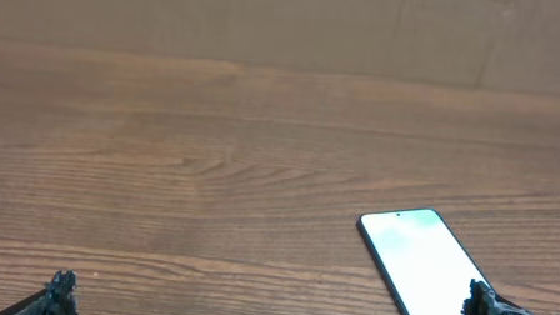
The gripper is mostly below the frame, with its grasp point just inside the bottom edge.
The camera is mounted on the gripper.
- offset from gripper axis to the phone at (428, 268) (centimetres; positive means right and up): +11.7, -13.4
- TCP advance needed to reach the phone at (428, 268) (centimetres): 17.1
